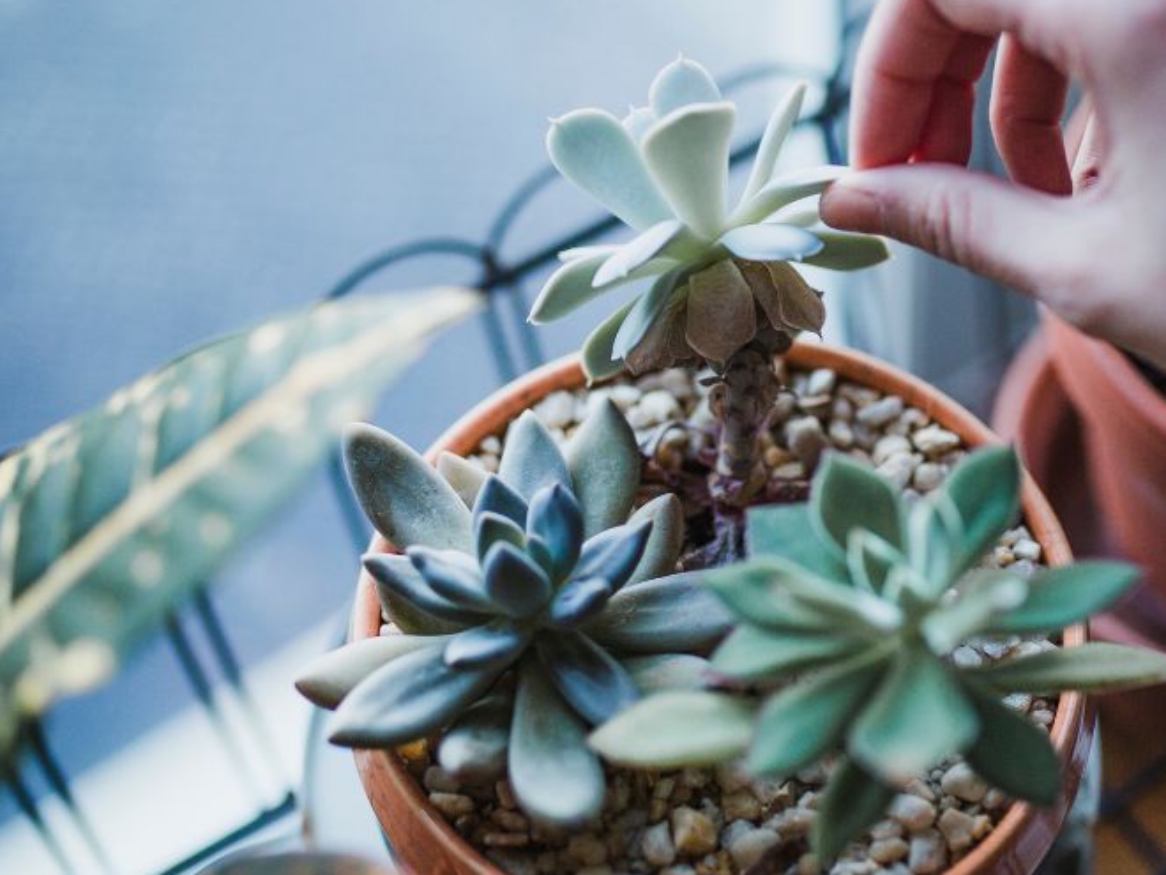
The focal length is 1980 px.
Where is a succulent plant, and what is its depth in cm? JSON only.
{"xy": [889, 646], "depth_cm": 38.6}
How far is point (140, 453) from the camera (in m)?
0.360
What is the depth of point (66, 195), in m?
0.763
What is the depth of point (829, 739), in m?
0.367
